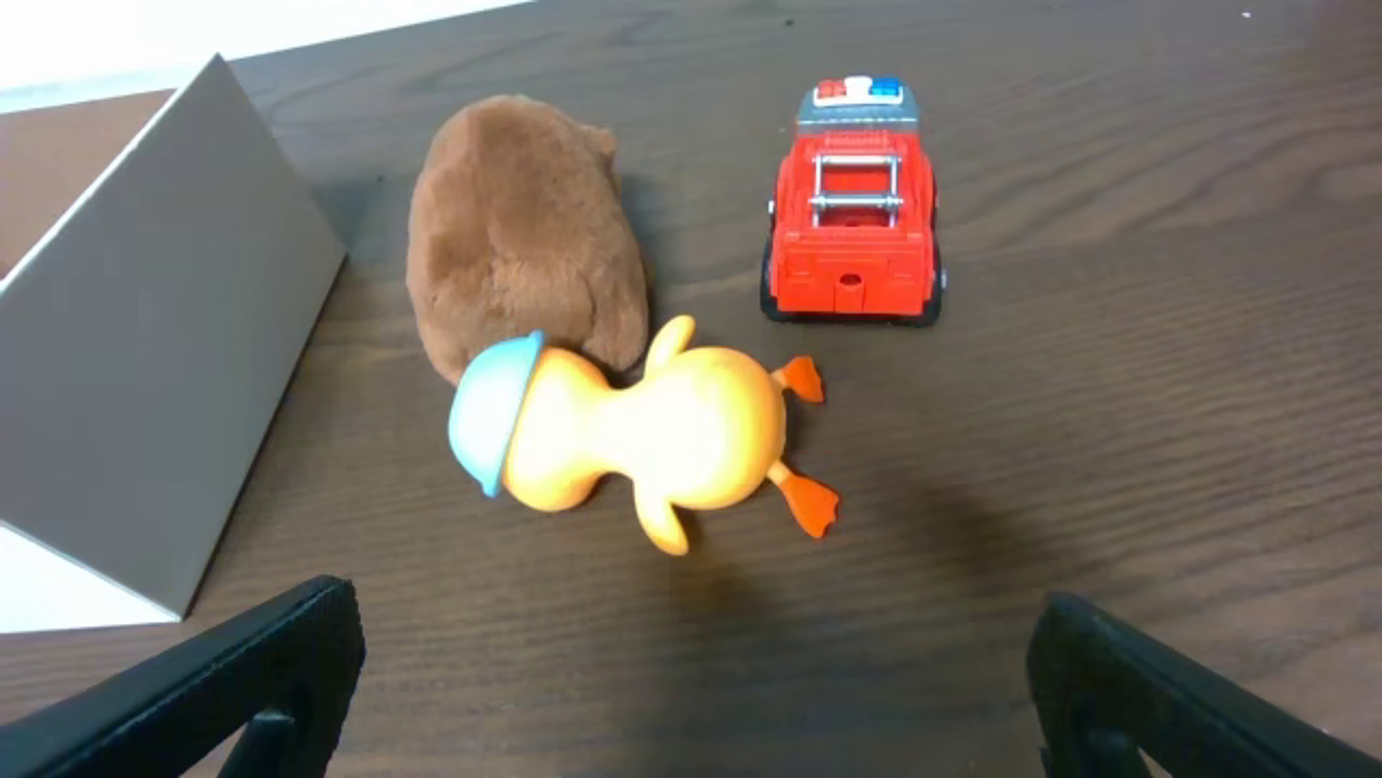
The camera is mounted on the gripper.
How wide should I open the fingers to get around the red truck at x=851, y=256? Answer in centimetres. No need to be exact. 5 cm
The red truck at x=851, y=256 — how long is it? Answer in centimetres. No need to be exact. 8 cm
